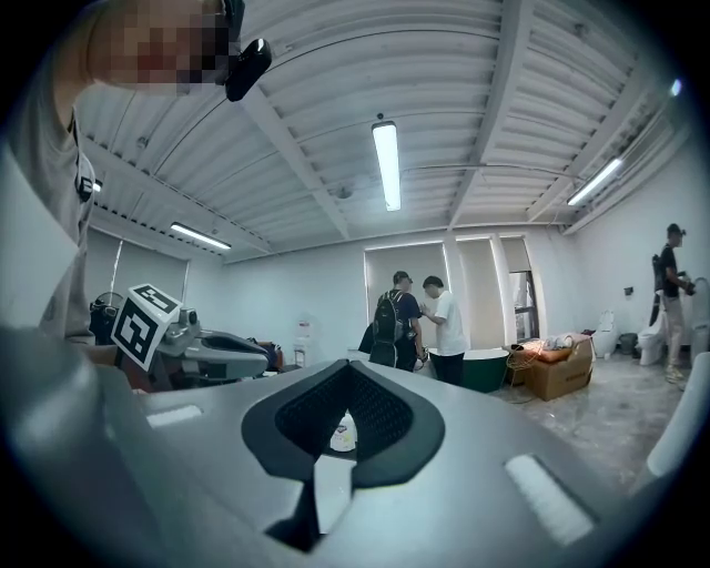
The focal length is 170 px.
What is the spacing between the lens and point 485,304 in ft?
8.42

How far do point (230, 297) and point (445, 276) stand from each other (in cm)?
508.2

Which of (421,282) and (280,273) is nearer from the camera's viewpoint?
(421,282)

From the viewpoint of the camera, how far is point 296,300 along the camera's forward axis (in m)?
3.36

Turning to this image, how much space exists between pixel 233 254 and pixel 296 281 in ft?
7.13

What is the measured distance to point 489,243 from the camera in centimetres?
273.1

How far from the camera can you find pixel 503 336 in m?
2.37

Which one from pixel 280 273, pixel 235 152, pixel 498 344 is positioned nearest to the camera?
pixel 235 152

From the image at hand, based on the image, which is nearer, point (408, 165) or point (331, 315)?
point (408, 165)

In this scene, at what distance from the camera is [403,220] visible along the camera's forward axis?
289.9 cm

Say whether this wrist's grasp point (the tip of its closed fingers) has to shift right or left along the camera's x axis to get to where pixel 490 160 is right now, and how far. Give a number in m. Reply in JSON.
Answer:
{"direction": "right", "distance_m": 1.632}

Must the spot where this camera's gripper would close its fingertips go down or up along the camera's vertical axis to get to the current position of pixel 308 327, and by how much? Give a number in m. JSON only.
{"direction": "down", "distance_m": 0.846}

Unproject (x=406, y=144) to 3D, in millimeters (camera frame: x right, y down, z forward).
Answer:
(531, -1390, 1394)

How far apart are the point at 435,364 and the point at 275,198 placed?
3262 millimetres

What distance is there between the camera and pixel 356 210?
2.56m

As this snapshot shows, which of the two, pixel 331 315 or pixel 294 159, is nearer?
pixel 294 159

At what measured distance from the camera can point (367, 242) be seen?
3274 mm

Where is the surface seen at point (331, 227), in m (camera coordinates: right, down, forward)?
(-0.443, -1.006, 3.087)

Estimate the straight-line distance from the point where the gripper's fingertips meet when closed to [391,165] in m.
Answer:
1.68

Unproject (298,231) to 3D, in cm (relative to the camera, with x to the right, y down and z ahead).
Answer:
(-107.9, -96.5, 310.2)

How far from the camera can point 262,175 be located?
5.469 feet

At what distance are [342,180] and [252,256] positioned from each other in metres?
3.10

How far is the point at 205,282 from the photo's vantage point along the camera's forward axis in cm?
357.2

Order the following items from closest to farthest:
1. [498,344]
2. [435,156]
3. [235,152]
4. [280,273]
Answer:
[235,152]
[435,156]
[498,344]
[280,273]

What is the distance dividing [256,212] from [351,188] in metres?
1.69

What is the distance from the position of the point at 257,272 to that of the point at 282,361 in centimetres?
215.6

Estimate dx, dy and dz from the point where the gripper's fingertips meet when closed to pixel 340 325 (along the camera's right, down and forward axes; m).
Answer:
(-0.263, 0.781, 2.951)
